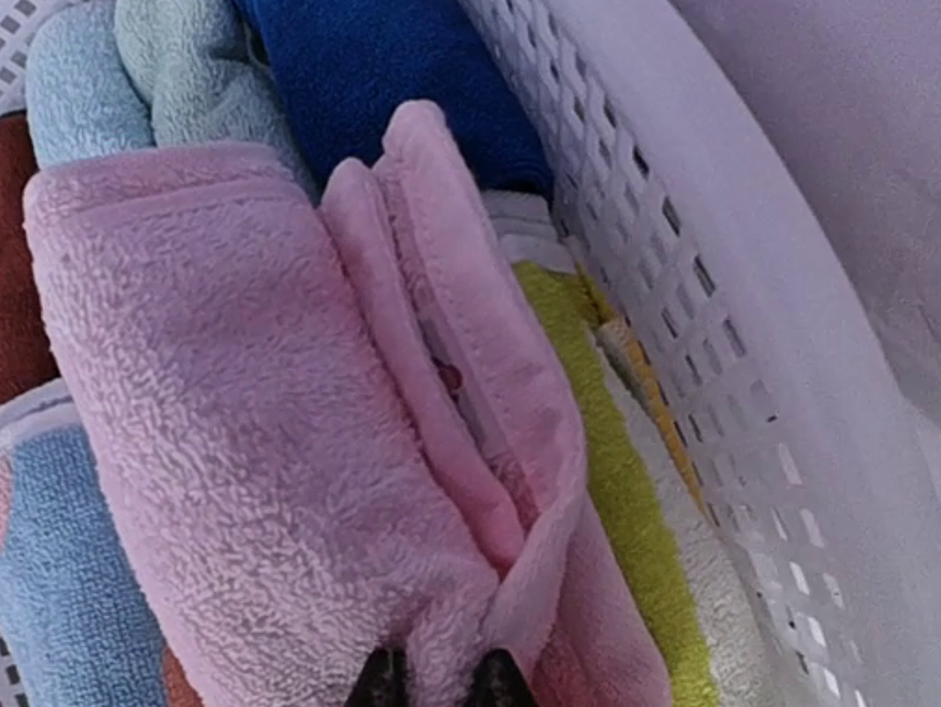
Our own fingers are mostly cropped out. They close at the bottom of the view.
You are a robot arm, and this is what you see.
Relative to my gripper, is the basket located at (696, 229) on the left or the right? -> right
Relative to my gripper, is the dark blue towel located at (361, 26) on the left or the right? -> left
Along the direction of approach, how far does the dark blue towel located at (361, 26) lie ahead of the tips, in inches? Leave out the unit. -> 3.7
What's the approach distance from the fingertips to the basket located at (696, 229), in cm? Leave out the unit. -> 2.0
